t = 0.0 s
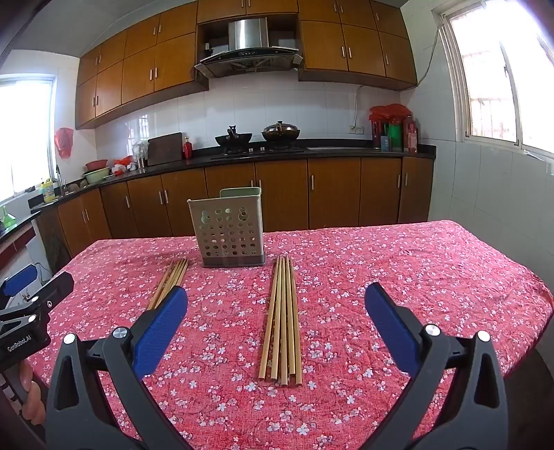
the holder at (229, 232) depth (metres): 0.39
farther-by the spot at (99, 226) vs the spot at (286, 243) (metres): 1.01
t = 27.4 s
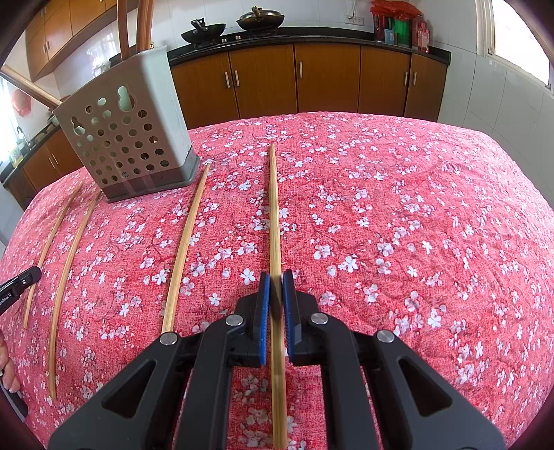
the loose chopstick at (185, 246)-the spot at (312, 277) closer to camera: spot at (312, 277)
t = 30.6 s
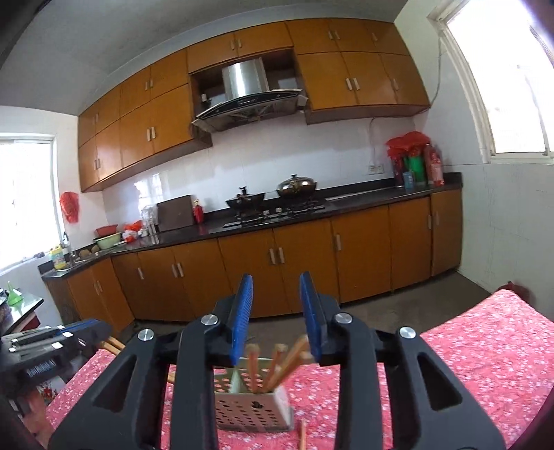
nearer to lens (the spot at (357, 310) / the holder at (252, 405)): holder at (252, 405)
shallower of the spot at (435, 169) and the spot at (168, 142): spot at (435, 169)
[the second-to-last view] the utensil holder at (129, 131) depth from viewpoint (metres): 0.15
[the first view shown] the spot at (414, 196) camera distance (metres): 1.58
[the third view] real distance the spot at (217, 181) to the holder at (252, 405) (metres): 1.90
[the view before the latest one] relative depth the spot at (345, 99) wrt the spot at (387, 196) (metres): 1.01
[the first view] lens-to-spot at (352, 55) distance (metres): 1.32
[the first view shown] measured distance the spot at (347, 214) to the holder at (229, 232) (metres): 1.42
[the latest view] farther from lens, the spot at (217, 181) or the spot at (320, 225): spot at (217, 181)
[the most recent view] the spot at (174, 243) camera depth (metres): 1.43
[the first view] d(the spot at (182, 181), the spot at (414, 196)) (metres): 1.94
